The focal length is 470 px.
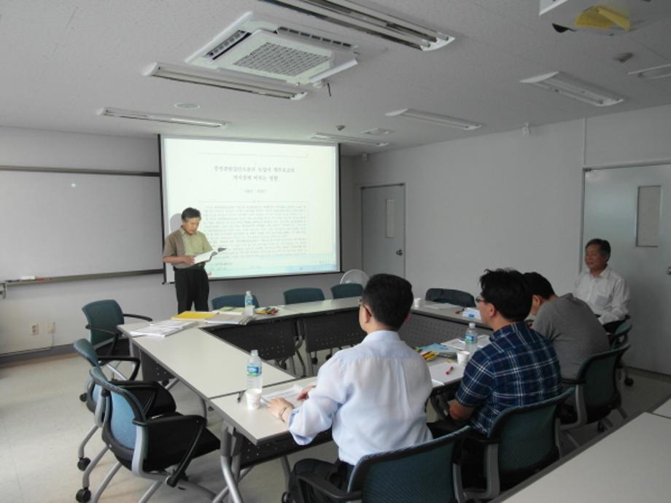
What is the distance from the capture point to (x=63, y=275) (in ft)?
18.1

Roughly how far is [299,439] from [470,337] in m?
1.64

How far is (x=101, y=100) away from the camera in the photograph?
401 centimetres

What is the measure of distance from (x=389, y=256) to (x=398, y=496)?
6050mm

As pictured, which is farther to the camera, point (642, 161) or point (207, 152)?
point (207, 152)

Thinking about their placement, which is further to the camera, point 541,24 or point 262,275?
point 262,275

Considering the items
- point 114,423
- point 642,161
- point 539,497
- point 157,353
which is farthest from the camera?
point 642,161

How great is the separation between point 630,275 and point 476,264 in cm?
182

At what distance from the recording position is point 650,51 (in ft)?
9.76

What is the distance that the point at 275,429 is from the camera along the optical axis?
184 cm

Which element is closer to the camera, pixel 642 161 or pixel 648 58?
pixel 648 58

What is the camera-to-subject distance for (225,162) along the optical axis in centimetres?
588

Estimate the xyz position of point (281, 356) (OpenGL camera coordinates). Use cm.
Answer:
(-47, -90, -401)

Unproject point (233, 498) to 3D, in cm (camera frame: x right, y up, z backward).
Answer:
(-45, -110, -208)

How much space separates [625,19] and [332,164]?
15.2 feet

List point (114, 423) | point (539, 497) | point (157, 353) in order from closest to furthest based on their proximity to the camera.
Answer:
point (539, 497) → point (114, 423) → point (157, 353)

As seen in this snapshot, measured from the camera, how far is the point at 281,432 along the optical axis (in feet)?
5.93

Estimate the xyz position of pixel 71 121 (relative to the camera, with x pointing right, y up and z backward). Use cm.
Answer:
(-275, 136, -487)

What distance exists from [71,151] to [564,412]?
564 cm

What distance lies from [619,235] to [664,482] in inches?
157

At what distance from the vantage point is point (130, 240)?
19.3 ft

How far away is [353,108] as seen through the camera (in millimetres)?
4426

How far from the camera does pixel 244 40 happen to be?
2.65 metres
